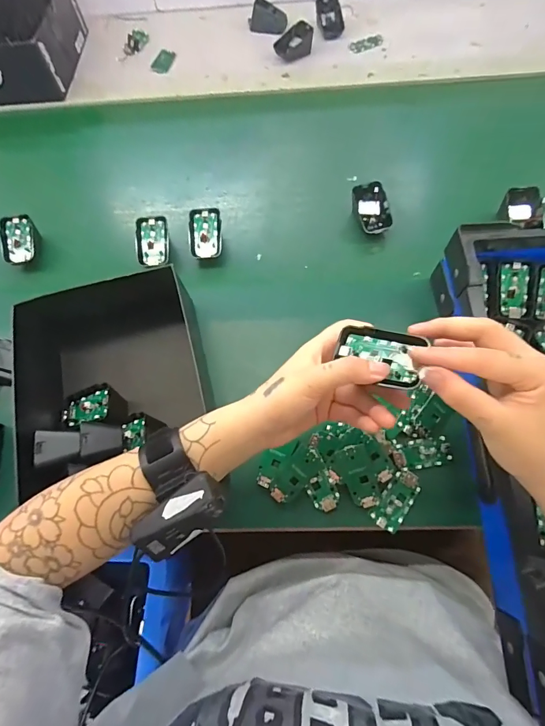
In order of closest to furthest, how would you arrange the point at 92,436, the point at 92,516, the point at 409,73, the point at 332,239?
the point at 92,516, the point at 92,436, the point at 332,239, the point at 409,73

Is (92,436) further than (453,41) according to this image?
No

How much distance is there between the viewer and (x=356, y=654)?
33.6cm

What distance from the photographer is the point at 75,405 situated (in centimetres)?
42.8

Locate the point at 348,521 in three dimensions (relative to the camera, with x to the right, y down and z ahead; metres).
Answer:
(0.080, 0.167, 0.394)

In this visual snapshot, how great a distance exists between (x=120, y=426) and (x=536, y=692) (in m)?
0.436

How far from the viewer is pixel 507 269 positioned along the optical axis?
43.6 cm

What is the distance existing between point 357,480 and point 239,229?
0.377 metres

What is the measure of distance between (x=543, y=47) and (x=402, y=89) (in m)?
0.286

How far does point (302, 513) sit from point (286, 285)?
0.950ft

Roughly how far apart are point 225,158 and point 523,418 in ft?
1.929

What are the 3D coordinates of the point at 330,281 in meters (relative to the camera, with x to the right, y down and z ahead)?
(0.078, -0.109, 0.502)

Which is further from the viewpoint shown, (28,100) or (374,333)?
(28,100)

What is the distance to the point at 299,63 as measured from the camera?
27.06 inches

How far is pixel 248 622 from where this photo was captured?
0.403 metres

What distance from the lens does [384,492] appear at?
401mm

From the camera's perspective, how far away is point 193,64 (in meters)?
0.711

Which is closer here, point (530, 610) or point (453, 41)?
point (530, 610)

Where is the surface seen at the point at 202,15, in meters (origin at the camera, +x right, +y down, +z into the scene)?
(-0.150, -0.745, 0.801)

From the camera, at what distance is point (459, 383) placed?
25.2 centimetres

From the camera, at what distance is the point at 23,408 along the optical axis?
1.243ft

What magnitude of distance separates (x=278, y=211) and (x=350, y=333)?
0.324 metres

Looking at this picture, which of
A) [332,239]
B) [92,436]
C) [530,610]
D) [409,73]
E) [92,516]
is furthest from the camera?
[409,73]
